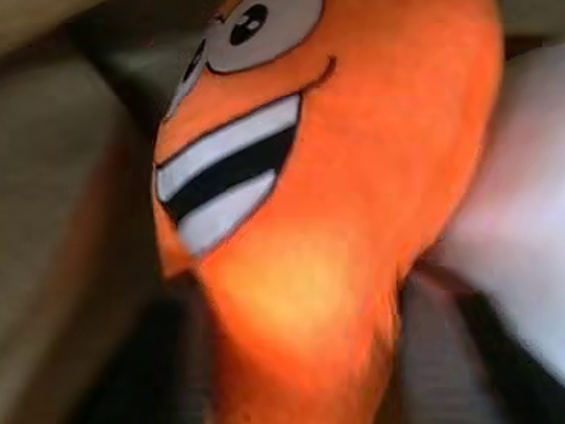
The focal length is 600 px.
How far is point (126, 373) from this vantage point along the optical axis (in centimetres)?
7.5

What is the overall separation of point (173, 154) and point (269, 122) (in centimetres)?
2.4

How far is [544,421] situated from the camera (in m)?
0.070

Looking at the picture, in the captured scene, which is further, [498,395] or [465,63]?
[465,63]

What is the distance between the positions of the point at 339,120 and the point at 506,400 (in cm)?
4.6

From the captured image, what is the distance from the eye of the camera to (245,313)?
3.67 inches

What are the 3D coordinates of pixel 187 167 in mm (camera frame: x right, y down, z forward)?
(-17, -8, 109)

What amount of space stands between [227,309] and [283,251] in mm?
14

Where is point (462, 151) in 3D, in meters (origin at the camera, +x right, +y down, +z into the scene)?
(0.030, -0.010, 0.104)

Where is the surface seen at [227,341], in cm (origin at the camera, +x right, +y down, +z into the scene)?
(-0.9, 2.1, 9.7)

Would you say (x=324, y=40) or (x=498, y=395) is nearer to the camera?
(x=498, y=395)

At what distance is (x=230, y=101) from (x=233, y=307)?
0.037 meters

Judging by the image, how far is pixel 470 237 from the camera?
4.23 inches

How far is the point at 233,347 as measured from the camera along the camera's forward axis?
0.096 meters

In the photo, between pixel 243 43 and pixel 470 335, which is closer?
pixel 470 335

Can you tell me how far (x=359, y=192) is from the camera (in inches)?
3.63

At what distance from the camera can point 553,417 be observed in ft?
0.232

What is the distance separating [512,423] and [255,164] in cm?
5.2

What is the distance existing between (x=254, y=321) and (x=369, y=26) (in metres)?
0.054

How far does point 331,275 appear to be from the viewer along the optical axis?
89mm

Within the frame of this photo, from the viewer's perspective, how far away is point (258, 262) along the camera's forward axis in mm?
91
